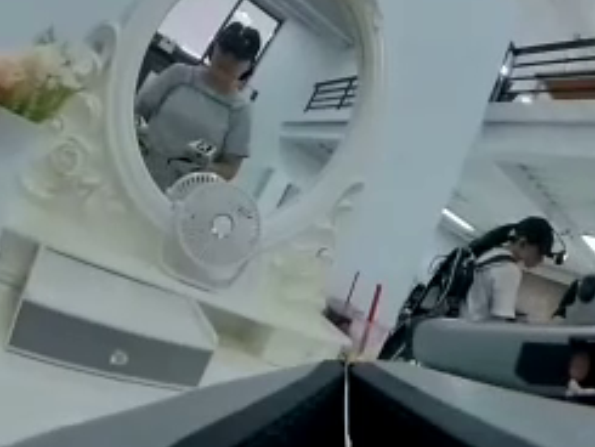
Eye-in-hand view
> Does the fan have a width larger than 300 millimetres? (Y/N)
N.
